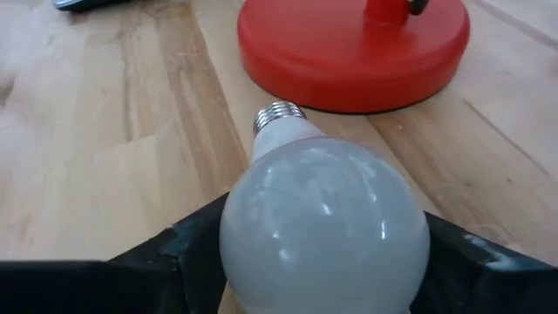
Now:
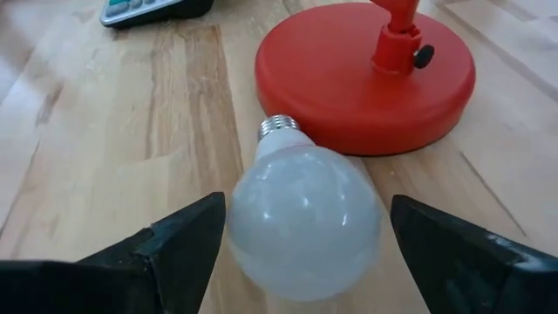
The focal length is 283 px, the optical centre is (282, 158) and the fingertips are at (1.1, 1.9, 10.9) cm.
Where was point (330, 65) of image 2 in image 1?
[319, 23]
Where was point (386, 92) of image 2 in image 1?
[381, 44]
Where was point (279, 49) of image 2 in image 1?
[260, 12]
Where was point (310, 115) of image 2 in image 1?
[304, 74]
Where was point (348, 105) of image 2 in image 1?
[342, 60]
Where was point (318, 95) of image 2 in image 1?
[311, 52]
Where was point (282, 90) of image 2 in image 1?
[272, 51]
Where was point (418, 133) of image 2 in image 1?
[420, 85]
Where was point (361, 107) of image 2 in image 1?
[356, 62]
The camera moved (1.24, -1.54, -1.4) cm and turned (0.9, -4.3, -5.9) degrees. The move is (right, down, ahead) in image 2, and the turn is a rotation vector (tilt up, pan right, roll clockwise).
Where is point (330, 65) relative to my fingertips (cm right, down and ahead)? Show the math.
Same point in image 1: (319, 23)
Lens distortion: small
Corrected for the turn = (319, 23) rotated by (-0.9, 4.3, 5.9) degrees = (354, 32)
Parallax in y = 32 - 65 = -33 px
Pixels from centre = 32 - 158 = -126 px
Depth = (focal length * move down - pixels from centre * move ahead) / parallax = (283 * (-1.54) - (-126) * (-1.4)) / (-33) = (-435.82 - 176.4) / (-33) = -612.22 / (-33) = 18.6 cm
Right of the camera = (x - centre x) * depth / focal length = (330 - 282) * 18.6 / 283 = 3.2 cm
Down from the camera = (y - centre y) * depth / focal length = (65 - 158) * 18.6 / 283 = -6.1 cm
Offset = (right, down, depth) - fingertips = (3.2, -6.1, 18.6) - (1.1, 1.9, 10.9) = (2.1, -8.0, 7.7) cm
Between the fingers? no
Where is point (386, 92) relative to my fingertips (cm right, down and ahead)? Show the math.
Same point in image 1: (381, 44)
Lens distortion: small
Corrected for the turn = (381, 44) rotated by (-0.9, 4.3, 5.9) degrees = (416, 58)
Parallax in y = 58 - 92 = -34 px
Pixels from centre = 58 - 158 = -100 px
Depth = (focal length * move down - pixels from centre * move ahead) / parallax = (283 * (-1.54) - (-100) * (-1.4)) / (-34) = (-435.82 - 140) / (-34) = -575.82 / (-34) = 16.9 cm
Right of the camera = (x - centre x) * depth / focal length = (386 - 282) * 16.9 / 283 = 6.2 cm
Down from the camera = (y - centre y) * depth / focal length = (92 - 158) * 16.9 / 283 = -3.9 cm
Offset = (right, down, depth) - fingertips = (6.2, -3.9, 16.9) - (1.1, 1.9, 10.9) = (5.1, -5.8, 6.0) cm
Between the fingers? no
